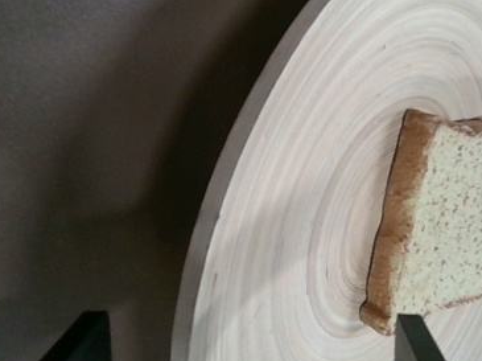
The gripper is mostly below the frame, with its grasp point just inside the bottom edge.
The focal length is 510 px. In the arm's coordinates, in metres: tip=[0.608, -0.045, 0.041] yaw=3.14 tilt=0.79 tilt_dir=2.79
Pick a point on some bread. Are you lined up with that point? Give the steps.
Bread: pixel (469, 187)
Going straight down, the gripper lands at: (224, 326)
Gap right in the picture ≈ 0.167 m
Gap up in the picture ≈ 0.000 m
Picture right, in the arm's axes = (cos(yaw), sin(yaw)) = (cos(3.14), sin(3.14)) = (-1.000, 0.002)
Picture up, in the arm's axes = (-sin(yaw), cos(yaw)) = (-0.002, -1.000)
Move = gap right × picture right + gap up × picture up = 0.167 × (-1.000, 0.002) + 0.000 × (-0.002, -1.000) = (-0.167, 0.000) m
Goal = tip + move = (0.608, -0.045) + (-0.167, 0.000) = (0.441, -0.045) m
Length of the move = √((-0.167)² + 0.000²) = 0.167 m
Lined up (within 0.02 m)? 0.167 ≥ 0.02, so no
